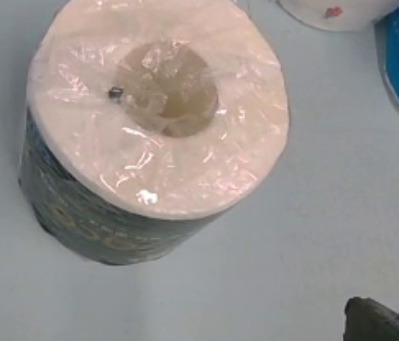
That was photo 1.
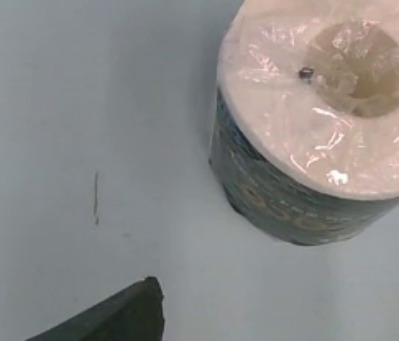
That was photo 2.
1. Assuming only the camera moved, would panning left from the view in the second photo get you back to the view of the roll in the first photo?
no
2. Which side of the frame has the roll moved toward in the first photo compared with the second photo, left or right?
left
